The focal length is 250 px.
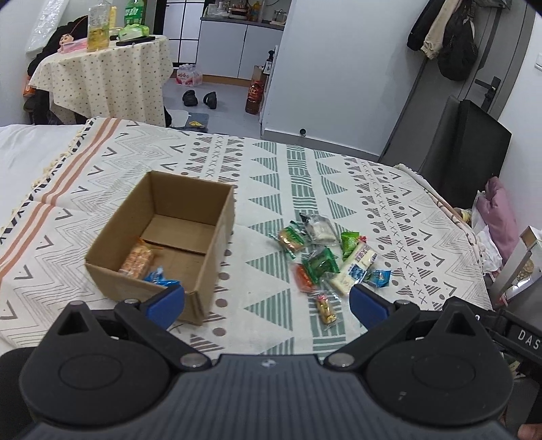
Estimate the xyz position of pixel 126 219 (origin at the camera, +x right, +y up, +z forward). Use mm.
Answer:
(-212, 9, 339)

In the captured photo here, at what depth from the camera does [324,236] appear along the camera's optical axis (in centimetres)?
46.2

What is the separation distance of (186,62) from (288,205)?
3064 mm

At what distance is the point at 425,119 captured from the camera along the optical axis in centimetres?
124.7

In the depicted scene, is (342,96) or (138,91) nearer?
(138,91)

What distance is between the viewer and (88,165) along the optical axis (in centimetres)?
51.9

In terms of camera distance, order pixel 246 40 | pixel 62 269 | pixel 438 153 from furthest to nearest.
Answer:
pixel 246 40
pixel 438 153
pixel 62 269

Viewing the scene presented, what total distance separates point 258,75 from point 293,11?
2.848ft

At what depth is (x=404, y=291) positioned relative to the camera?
0.43 metres

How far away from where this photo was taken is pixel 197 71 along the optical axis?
2196mm

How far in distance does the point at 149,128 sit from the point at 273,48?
86.03 inches

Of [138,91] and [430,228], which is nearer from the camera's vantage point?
[430,228]

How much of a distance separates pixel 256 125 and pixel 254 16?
167.7 cm

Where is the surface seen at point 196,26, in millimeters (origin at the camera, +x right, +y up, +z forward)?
(-855, 2405, 2250)

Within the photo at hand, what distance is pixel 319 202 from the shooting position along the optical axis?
570mm

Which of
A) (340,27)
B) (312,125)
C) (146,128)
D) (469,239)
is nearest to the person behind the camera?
(469,239)

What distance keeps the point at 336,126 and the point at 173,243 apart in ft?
5.19

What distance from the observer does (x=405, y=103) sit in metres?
1.44

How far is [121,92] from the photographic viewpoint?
0.69m

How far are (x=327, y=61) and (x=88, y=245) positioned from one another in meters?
1.59

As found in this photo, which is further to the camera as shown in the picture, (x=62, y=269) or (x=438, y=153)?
(x=438, y=153)

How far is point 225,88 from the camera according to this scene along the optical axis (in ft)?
7.61

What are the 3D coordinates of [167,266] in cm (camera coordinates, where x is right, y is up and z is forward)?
(-15.7, -6.4, 37.1)
